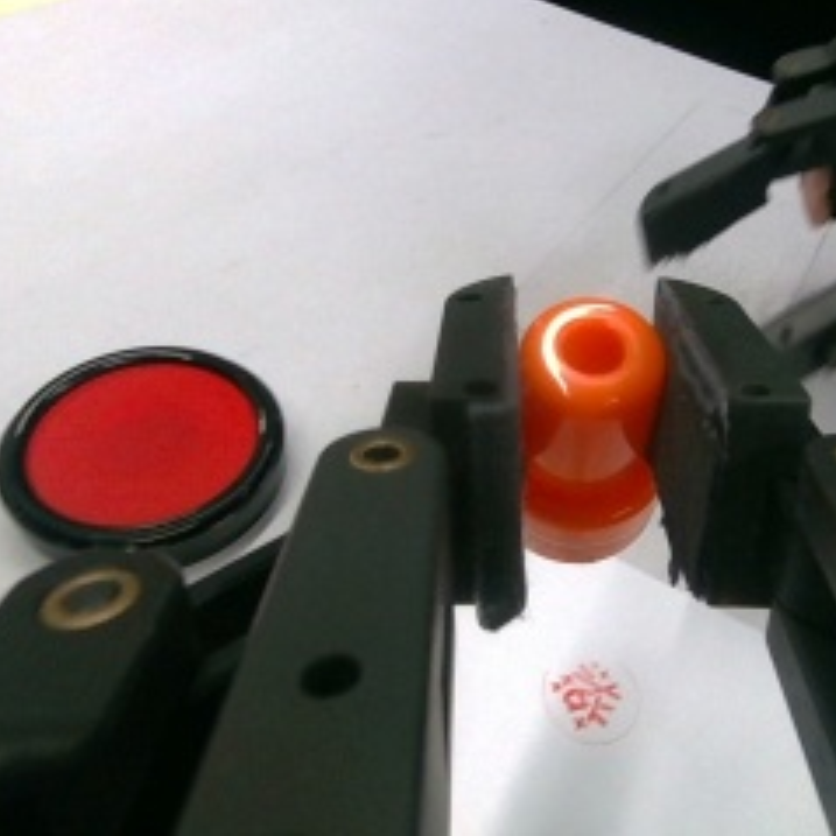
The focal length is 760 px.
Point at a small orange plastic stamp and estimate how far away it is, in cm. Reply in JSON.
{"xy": [589, 344], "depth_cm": 10.3}
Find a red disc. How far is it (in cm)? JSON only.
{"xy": [141, 442], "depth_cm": 19.4}
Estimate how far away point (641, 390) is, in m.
0.100
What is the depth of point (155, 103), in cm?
32.9
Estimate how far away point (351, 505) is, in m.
0.068
